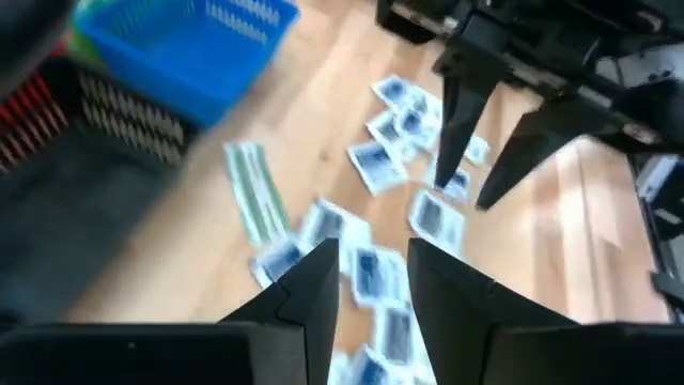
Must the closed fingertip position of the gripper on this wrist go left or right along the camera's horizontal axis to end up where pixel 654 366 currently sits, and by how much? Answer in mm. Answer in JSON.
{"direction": "right", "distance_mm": 23}

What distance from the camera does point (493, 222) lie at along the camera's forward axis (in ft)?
1.171

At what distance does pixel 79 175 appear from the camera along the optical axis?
9.31 inches

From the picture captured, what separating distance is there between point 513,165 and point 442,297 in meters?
0.142

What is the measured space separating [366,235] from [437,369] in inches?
8.26

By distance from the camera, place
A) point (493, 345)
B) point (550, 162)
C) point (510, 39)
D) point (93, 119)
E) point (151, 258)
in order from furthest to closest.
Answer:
point (550, 162), point (93, 119), point (151, 258), point (510, 39), point (493, 345)

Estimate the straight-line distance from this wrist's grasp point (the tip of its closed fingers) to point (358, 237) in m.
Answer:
0.181

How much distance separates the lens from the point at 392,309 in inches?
10.53

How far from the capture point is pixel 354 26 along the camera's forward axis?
453 millimetres

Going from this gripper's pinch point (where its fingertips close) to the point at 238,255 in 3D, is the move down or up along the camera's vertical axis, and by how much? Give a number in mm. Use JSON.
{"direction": "down", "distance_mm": 24}

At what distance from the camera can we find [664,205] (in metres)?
0.591

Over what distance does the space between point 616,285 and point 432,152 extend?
9.81 inches

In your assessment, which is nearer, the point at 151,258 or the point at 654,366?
the point at 654,366

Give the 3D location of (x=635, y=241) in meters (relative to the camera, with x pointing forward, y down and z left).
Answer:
(0.432, 0.057, -0.367)

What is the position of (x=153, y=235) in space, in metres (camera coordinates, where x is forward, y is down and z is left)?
(0.235, 0.027, 0.130)

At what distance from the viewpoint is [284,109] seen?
336 millimetres

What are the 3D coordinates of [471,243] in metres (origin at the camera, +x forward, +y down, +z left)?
(0.332, 0.046, -0.122)

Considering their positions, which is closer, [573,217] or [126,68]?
[126,68]

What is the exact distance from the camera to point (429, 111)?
41.2cm

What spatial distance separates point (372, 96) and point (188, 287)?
0.273 m

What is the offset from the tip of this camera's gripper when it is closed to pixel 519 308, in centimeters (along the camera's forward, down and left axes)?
(-4.6, 0.2, -2.2)

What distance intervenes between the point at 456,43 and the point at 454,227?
7.74 inches

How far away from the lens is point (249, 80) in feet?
1.013

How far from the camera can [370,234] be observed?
295 millimetres

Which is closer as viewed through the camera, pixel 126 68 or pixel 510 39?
pixel 510 39

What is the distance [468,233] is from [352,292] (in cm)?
14.1

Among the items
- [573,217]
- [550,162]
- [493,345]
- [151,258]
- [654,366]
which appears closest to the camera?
[654,366]
